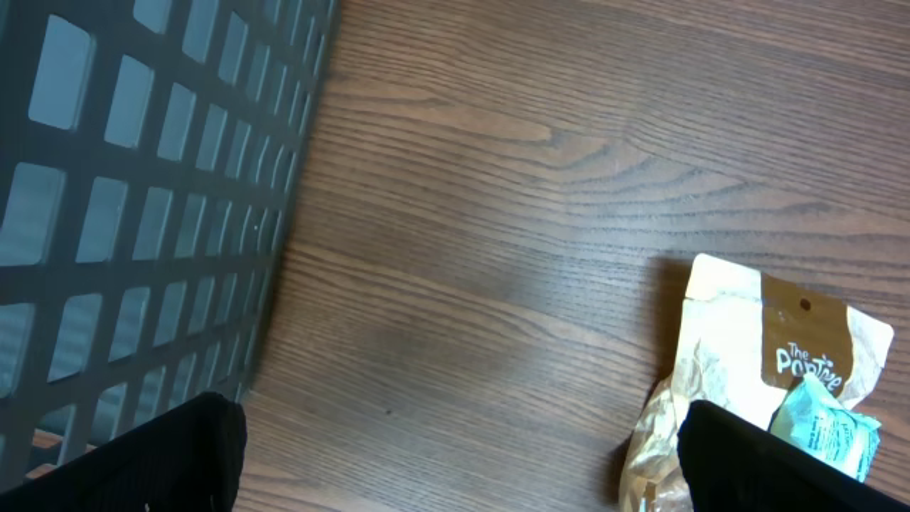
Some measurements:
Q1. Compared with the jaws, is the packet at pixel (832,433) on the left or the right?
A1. right

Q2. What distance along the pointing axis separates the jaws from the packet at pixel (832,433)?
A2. about 10.2 centimetres

